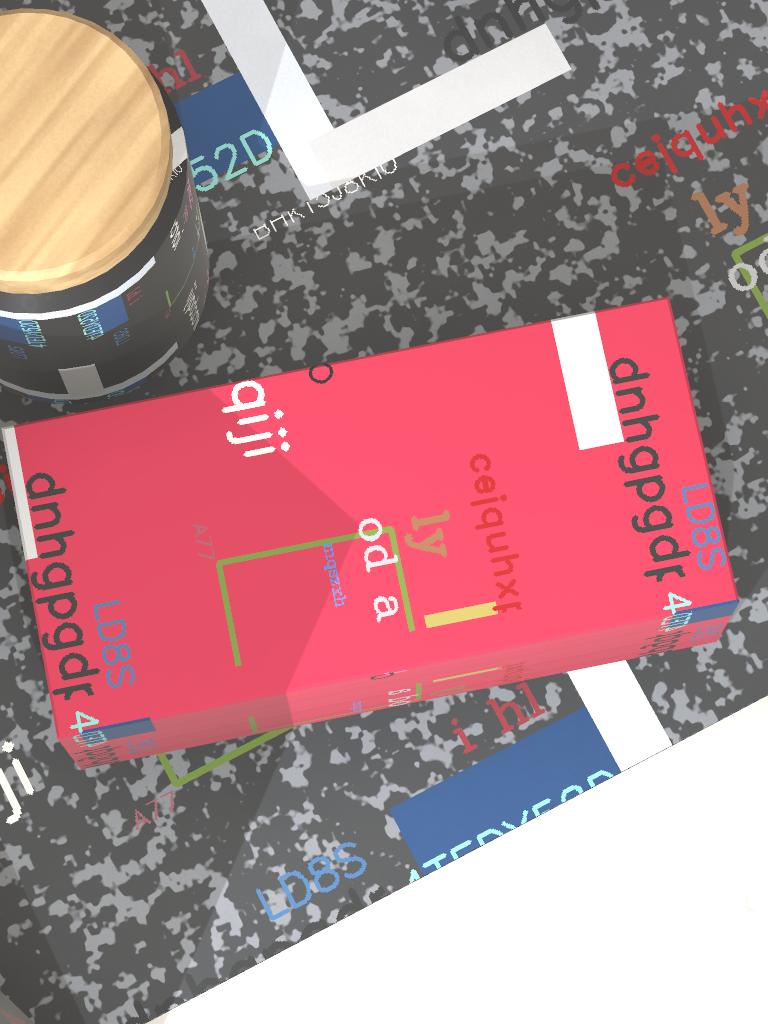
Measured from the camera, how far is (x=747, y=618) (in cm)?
87.5

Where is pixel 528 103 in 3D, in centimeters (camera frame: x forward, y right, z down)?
(90.8, 4.3, -12.0)

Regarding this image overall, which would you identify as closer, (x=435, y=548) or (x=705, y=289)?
(x=435, y=548)

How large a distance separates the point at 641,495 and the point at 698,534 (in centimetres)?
1.8

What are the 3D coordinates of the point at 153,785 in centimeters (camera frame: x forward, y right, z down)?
(86.6, -6.5, 7.7)

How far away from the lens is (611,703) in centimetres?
87.0

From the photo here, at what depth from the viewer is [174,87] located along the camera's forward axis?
910 millimetres

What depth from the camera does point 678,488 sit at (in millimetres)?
820

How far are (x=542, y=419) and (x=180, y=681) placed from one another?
11.9 cm

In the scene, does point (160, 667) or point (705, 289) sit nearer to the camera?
point (160, 667)

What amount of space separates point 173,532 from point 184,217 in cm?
8.3

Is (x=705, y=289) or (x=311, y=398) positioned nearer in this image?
(x=311, y=398)

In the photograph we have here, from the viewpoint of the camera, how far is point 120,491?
820 millimetres

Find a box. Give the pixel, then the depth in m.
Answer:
(369, 533), 0.818 m

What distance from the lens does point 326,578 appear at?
815 mm

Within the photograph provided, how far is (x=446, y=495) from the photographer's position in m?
0.820

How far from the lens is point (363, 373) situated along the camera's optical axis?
32.56 inches

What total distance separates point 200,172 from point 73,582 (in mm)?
151
